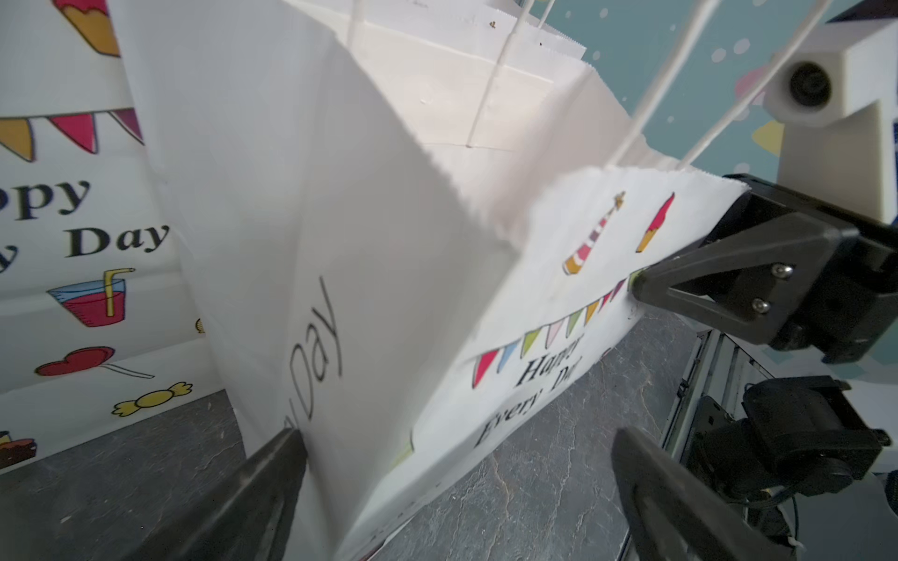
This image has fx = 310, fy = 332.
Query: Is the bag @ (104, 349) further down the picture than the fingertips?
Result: no
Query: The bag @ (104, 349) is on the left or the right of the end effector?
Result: left
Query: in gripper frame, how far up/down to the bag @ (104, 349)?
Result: down by 0.8 in
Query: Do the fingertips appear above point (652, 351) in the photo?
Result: no
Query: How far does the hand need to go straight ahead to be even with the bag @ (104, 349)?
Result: 2.7 in
